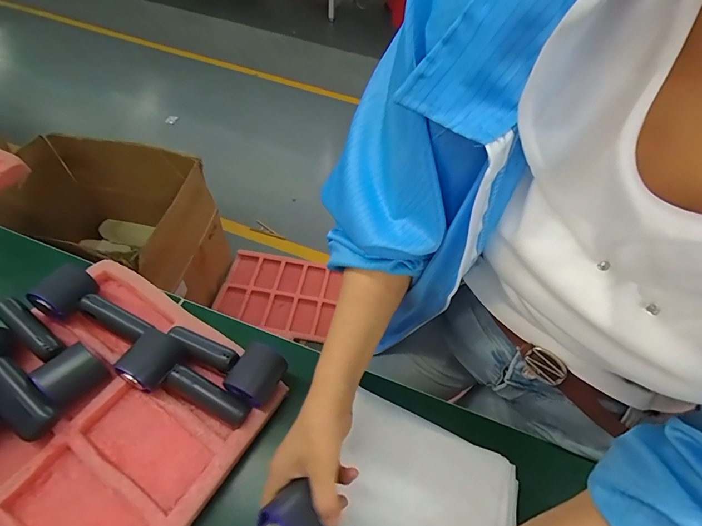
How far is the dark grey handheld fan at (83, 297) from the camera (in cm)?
47.1
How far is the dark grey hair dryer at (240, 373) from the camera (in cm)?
44.1
